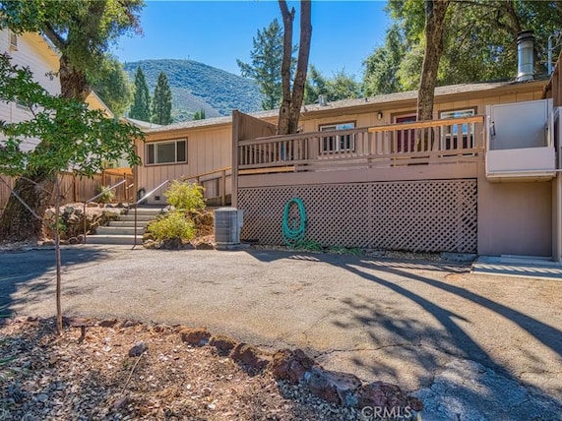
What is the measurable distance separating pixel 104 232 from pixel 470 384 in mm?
9387

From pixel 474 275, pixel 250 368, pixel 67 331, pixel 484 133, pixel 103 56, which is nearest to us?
pixel 250 368

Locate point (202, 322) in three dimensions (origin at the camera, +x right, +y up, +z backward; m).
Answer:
(-0.69, -0.98, -3.23)

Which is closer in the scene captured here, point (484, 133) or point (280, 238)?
point (484, 133)

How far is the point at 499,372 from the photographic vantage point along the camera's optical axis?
2.28 m

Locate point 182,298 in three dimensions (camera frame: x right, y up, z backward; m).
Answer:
(-1.06, -0.95, -3.96)

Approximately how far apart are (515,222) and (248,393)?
5910mm

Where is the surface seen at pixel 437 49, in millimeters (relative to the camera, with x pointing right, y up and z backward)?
(3692, 3791, -8510)

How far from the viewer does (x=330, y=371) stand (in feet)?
7.47

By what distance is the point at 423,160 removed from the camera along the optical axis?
6.98 m

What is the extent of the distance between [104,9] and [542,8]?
48.7ft

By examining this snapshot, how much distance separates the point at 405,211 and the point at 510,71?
1242 centimetres

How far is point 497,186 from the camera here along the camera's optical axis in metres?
6.29

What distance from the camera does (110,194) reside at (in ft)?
40.7

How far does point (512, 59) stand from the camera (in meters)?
14.8

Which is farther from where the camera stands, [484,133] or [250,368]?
[484,133]

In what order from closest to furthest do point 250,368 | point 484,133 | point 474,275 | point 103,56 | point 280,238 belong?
point 250,368
point 474,275
point 484,133
point 280,238
point 103,56

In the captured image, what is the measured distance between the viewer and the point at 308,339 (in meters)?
2.81

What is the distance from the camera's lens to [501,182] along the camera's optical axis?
20.4 ft

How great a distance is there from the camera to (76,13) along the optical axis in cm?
904

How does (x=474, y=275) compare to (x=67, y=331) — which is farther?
(x=474, y=275)

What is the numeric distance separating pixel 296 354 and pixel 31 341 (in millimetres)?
2049

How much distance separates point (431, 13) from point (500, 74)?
8917mm
